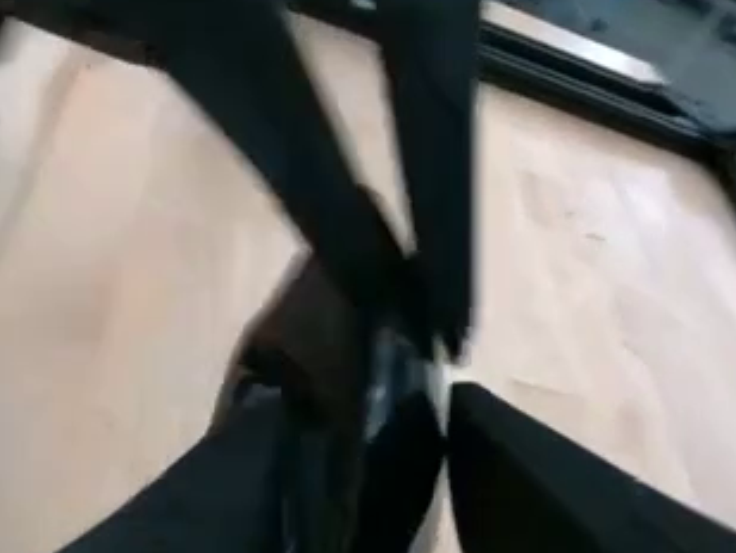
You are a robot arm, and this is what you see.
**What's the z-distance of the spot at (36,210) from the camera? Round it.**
0.32 m

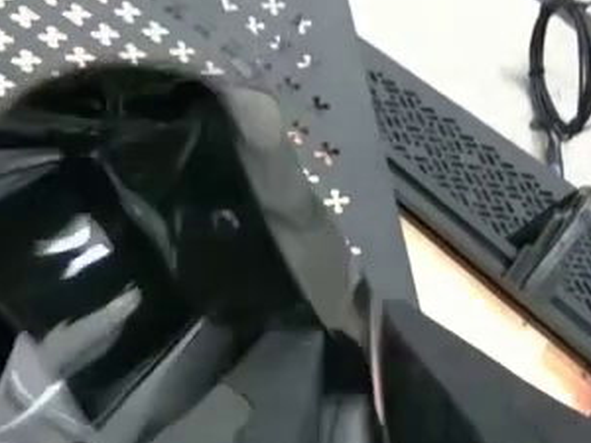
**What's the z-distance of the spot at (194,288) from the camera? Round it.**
0.13 m

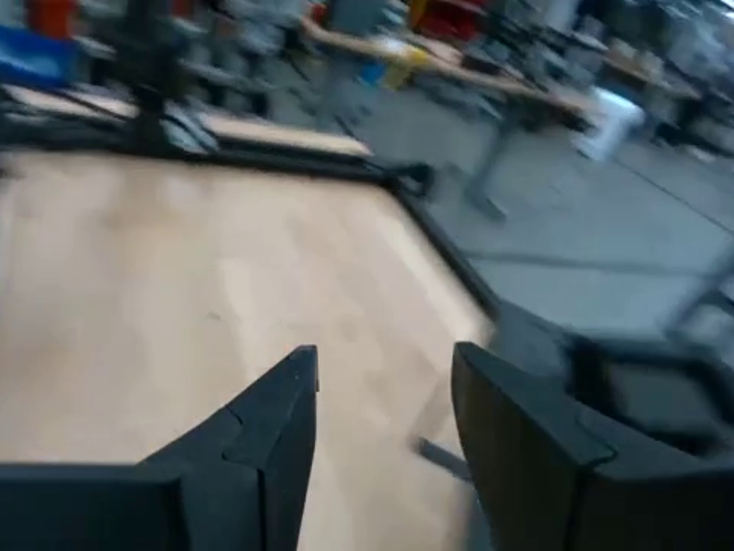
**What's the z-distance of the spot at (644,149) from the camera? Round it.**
5.53 m

